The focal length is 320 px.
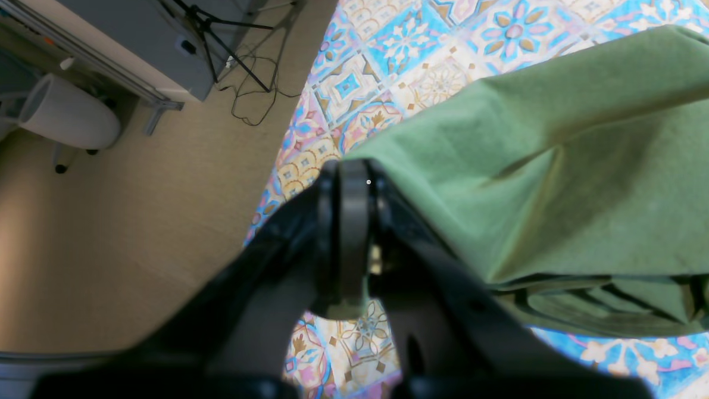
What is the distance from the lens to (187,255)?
179.0 cm

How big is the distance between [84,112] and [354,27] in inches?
118.33

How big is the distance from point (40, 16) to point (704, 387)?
9.293 ft

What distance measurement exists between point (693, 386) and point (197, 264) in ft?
6.16

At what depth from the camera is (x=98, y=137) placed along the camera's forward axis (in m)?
2.63

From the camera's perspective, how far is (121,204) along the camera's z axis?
92.09 inches

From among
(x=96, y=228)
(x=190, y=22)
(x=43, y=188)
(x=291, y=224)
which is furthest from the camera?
(x=43, y=188)

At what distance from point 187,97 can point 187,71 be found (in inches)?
9.03

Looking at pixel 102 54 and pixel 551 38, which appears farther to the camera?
pixel 102 54

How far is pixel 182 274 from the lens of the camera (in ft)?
5.78

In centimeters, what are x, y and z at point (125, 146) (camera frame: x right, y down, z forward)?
(-189.0, -43.9, 263.1)

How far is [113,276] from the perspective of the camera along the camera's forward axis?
2067mm

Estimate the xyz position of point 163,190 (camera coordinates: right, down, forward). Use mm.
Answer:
(-1276, -61, 2137)

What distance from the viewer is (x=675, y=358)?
20.8 centimetres

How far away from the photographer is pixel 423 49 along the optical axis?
0.39m

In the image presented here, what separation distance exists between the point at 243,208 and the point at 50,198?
104.36 inches

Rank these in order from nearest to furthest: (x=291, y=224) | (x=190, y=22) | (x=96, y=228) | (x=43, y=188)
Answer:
(x=291, y=224)
(x=190, y=22)
(x=96, y=228)
(x=43, y=188)

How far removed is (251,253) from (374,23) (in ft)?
1.46

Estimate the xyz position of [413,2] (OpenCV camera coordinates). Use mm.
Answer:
(76, -255, 420)

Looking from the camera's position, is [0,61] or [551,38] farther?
[0,61]

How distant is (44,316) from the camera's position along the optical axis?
2.32 meters

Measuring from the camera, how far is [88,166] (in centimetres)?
284.7

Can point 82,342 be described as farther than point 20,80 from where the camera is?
No
